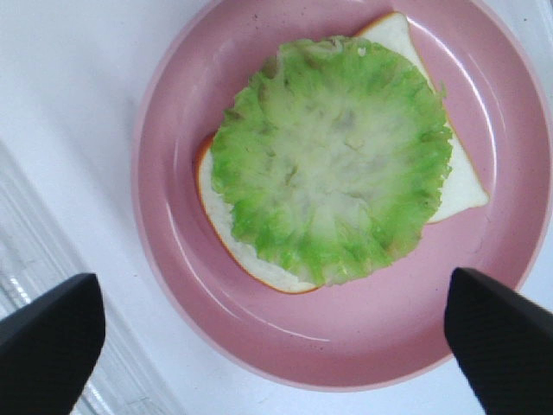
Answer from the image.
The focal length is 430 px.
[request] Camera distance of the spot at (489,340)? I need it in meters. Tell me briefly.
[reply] The spot at (489,340) appears at a camera distance of 0.101 m.
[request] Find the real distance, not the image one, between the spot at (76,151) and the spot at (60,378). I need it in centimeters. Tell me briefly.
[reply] From the spot at (76,151) to the spot at (60,378) it is 14.3 cm.
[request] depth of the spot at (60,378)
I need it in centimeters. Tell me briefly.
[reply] The distance between the lens and the spot at (60,378) is 9.8 cm.
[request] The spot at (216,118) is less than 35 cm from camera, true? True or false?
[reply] true
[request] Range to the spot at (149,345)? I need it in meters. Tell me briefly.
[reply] Relative to the camera, the spot at (149,345) sits at a depth of 0.235 m.
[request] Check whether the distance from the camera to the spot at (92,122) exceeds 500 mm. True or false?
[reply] false
